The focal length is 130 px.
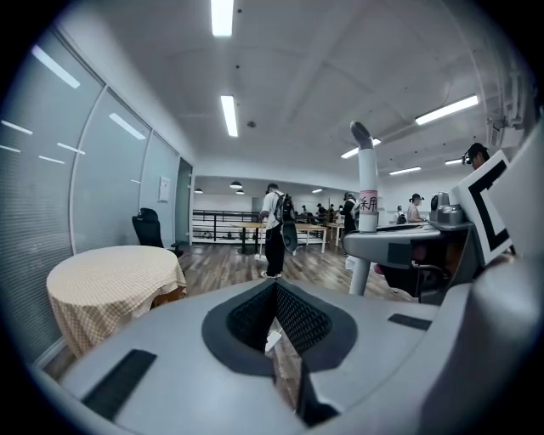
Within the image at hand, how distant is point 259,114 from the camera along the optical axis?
2.738 m

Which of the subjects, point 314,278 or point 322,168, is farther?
point 322,168

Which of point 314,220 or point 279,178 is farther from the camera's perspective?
point 314,220

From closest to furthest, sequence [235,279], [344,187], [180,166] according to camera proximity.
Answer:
1. [235,279]
2. [180,166]
3. [344,187]

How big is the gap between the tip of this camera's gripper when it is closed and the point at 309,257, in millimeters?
3273

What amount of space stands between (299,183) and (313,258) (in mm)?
2432

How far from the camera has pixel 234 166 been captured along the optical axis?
3584 millimetres

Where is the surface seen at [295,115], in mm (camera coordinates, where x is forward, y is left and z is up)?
(2708, -543, 2524)

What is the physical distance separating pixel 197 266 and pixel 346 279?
2.708 m

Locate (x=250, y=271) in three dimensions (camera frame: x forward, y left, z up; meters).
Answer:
(2.185, 0.420, -1.009)

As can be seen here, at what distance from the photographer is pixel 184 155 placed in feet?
8.203

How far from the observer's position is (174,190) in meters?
2.318

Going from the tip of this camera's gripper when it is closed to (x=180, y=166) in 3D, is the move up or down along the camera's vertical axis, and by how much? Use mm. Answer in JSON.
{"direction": "up", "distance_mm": 1304}

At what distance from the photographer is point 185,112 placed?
1.961 m

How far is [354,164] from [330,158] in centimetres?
126.3

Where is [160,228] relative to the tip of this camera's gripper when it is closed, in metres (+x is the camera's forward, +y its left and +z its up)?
(1.097, 1.331, -0.093)

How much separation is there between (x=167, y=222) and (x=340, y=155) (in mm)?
5582

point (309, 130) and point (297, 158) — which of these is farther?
point (297, 158)

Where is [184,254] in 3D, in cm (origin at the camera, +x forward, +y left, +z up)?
(255.2, 207.2, -90.1)

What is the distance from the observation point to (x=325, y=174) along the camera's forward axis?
14.271 ft

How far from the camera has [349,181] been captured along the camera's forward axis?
15.232 feet

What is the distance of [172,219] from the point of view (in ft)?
7.601

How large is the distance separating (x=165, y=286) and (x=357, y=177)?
6.183 m

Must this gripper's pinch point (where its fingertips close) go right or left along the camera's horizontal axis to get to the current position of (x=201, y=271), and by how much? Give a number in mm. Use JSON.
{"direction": "left", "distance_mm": 1271}

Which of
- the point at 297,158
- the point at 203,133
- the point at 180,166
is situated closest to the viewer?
the point at 180,166

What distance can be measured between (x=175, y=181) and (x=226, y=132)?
1.964 meters

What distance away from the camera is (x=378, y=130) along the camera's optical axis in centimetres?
249.3
